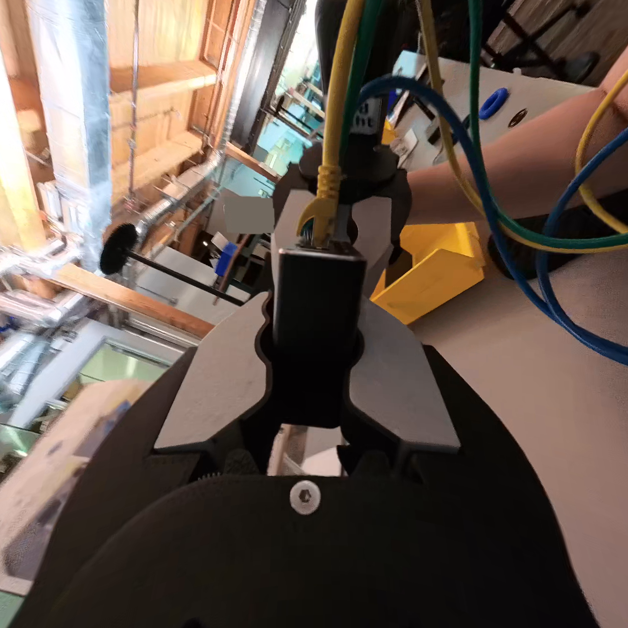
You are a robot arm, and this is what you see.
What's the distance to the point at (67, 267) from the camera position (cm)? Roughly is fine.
271 cm.
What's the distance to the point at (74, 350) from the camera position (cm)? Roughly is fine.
345 cm.
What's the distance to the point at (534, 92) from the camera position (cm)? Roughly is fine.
49 cm.
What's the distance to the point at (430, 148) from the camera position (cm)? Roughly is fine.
88 cm.
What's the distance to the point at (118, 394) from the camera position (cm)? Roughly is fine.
49 cm.
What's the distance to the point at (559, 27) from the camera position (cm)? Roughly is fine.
167 cm.
